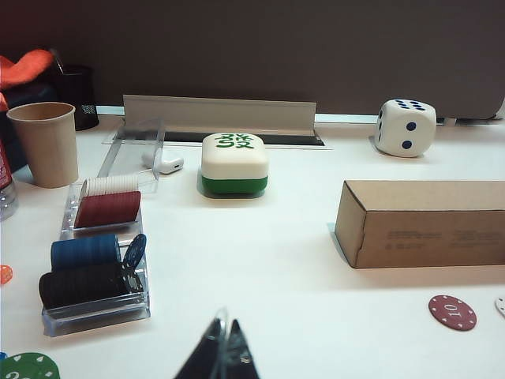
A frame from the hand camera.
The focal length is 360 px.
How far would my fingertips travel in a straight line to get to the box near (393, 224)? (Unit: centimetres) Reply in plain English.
The box near (393, 224) lies roughly 27.6 cm from the fingertips.
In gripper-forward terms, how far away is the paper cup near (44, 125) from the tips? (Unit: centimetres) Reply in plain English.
Depth-wise, along the approach, the paper cup near (44, 125) lies in front of the fingers by 33.3 cm.
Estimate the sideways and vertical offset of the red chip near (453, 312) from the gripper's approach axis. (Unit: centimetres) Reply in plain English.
In the gripper's own frame, pointing the fingers straight at the red chip near (453, 312) calls for a shift of 17.5 cm right and 16.3 cm down.
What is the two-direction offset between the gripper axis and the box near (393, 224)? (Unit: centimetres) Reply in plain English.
To center the box near (393, 224) on the tool axis, the gripper moves 13.3 cm right and 11.1 cm down.
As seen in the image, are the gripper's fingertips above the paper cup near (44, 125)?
No.
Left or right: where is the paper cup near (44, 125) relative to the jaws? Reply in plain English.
To bring the tool in line with the paper cup near (44, 125), nudge it left.
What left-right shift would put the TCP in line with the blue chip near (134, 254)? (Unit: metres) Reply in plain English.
Lining my fingers up with the blue chip near (134, 254) takes a sideways move of 0.098 m left.
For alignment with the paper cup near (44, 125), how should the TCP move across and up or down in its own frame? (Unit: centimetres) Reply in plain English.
The in-plane displacement from the gripper axis to the paper cup near (44, 125) amounts to 24.2 cm left and 5.7 cm down.
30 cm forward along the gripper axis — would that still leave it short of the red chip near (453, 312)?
no
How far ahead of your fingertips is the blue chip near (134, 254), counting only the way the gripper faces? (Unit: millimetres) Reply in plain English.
Moving straight along its axis, the tool tip reaches the level of the blue chip near (134, 254) after 175 mm.
